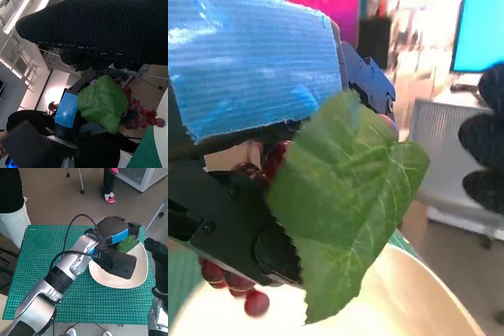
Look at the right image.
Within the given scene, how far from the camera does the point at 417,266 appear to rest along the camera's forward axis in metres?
0.29

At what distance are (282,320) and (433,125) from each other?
826 millimetres

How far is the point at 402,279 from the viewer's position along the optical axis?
0.958 ft

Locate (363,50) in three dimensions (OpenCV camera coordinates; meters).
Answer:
(0.196, -0.827, 1.929)

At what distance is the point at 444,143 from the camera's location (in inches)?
37.52

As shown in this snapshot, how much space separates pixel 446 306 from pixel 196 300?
22.4 centimetres

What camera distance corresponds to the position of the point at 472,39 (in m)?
1.04

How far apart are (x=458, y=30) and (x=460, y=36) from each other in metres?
0.03

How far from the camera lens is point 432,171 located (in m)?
1.03

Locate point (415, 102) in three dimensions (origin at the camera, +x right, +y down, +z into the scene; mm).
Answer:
(270, -224, 924)

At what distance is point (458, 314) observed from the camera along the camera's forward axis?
0.24 m

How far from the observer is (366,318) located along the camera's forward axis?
27.7 cm

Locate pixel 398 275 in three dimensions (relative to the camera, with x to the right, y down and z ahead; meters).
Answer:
(0.068, 0.117, 0.295)

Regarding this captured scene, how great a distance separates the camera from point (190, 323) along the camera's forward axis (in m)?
0.22

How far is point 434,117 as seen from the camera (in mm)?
920
